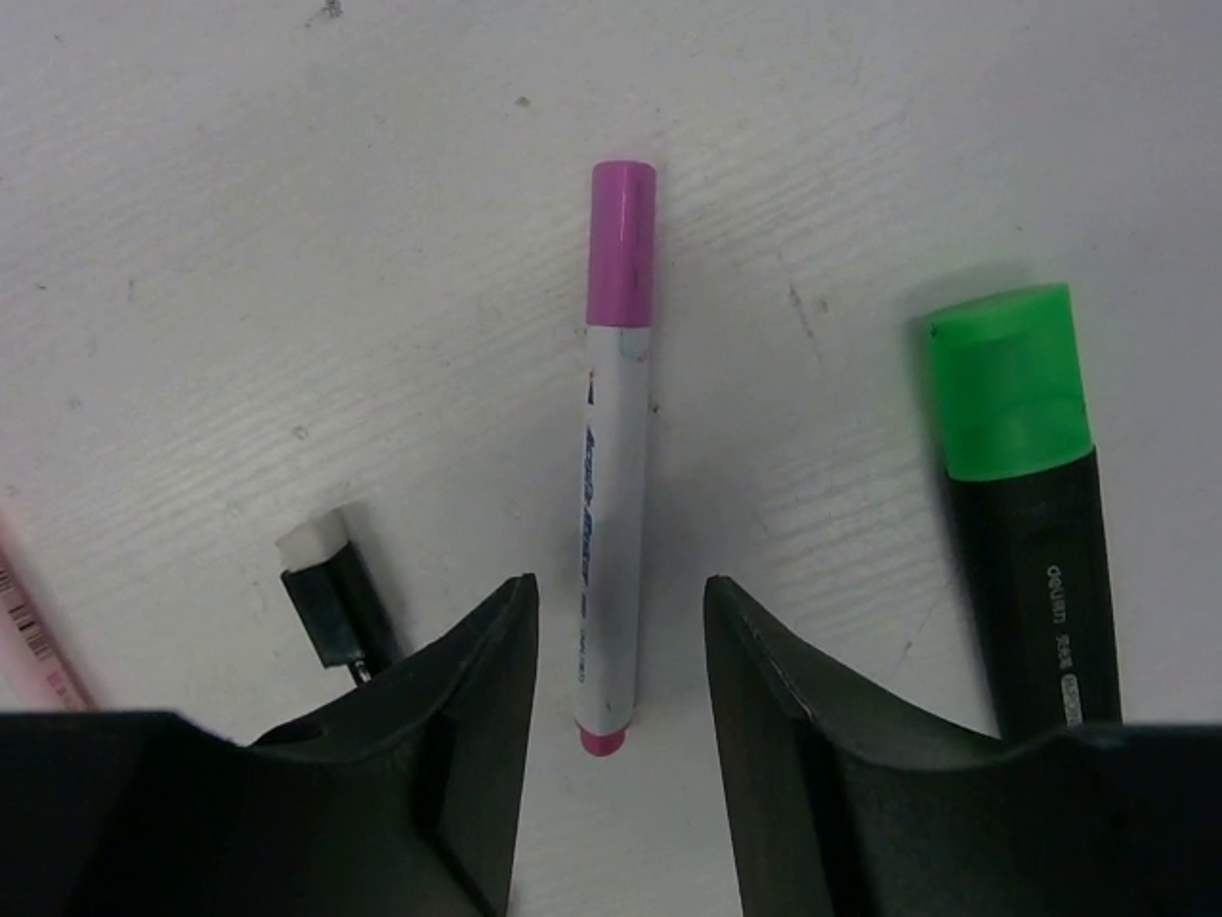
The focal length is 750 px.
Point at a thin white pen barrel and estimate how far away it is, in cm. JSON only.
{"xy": [617, 392], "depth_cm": 15.2}
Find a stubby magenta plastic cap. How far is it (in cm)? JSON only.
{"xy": [625, 186], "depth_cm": 14.4}
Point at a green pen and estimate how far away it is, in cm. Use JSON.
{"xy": [1007, 377], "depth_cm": 14.0}
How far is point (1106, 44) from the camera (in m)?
0.14
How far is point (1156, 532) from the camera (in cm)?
15.9
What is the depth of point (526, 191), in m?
0.15
